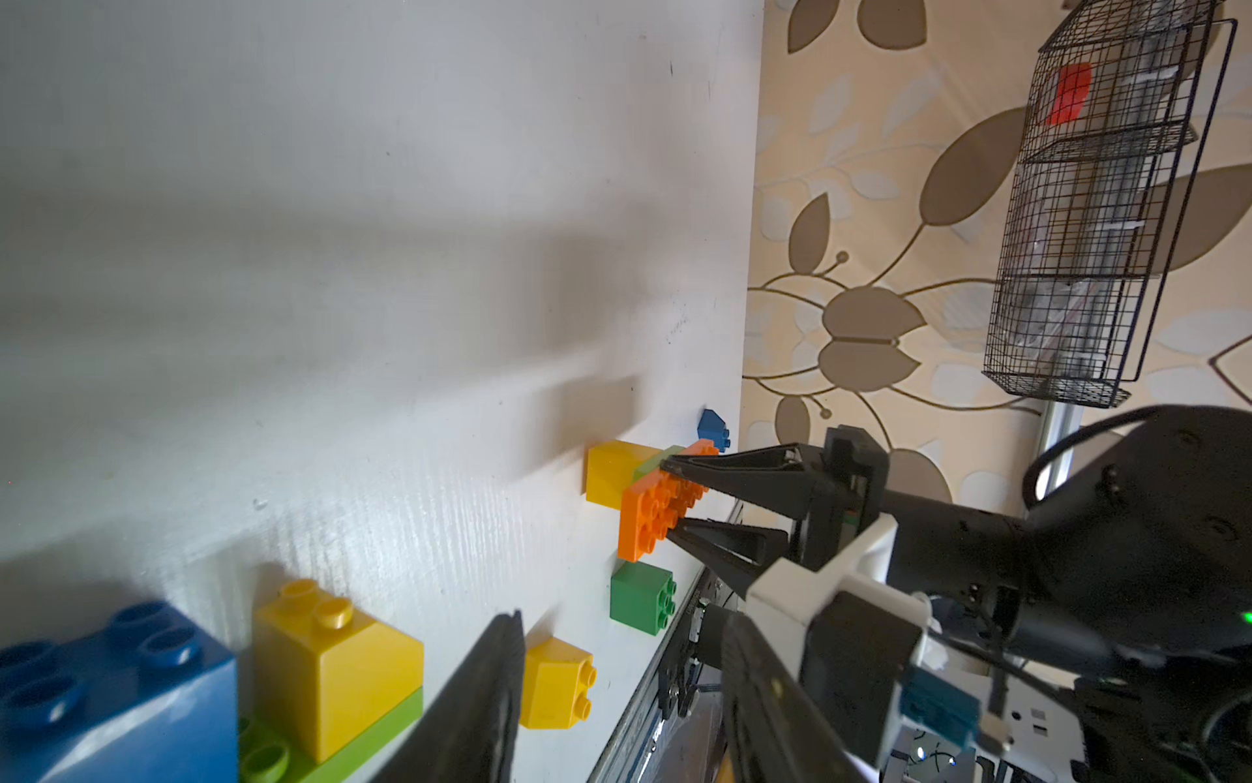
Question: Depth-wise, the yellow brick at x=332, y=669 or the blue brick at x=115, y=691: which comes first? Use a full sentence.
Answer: From the camera's viewpoint, the closer of the yellow brick at x=332, y=669 and the blue brick at x=115, y=691 is the blue brick.

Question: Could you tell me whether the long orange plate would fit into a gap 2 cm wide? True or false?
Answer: False.

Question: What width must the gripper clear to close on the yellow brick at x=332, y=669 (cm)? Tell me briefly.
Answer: The yellow brick at x=332, y=669 has a width of 4.3 cm.

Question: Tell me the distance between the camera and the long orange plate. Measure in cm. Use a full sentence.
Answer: The long orange plate appears at a camera distance of 23.7 cm.

